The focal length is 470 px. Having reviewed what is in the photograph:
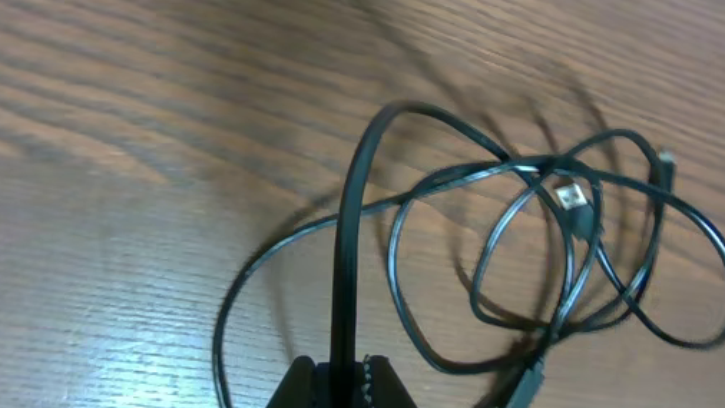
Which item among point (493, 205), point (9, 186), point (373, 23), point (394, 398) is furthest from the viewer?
point (493, 205)

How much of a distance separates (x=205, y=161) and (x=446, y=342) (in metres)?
0.16

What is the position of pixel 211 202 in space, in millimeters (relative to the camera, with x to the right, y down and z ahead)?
(-71, -1, 216)

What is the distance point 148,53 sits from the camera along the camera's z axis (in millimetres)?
207

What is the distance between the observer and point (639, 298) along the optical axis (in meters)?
0.29

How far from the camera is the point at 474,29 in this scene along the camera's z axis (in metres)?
0.25

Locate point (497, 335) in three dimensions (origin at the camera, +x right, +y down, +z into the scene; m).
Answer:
(0.075, 0.074, 0.260)

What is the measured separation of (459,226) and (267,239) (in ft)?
0.33

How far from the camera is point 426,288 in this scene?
24.8cm

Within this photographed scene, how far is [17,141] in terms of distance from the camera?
193mm

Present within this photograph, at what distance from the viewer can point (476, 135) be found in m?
0.25

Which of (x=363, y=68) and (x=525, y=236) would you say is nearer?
(x=363, y=68)

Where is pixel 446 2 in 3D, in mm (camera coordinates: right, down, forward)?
(43, -105, 247)

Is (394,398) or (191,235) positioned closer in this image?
(394,398)

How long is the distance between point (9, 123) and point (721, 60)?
39.4cm

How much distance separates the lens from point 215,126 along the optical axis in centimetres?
21.6

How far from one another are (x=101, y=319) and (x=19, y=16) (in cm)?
13.6

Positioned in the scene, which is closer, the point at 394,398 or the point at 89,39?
the point at 394,398

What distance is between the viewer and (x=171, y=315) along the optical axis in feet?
0.69

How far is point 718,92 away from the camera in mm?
300

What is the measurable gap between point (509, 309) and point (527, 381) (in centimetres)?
4.3

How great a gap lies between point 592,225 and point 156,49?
0.25 m

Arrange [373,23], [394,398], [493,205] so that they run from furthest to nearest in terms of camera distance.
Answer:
[493,205] → [373,23] → [394,398]
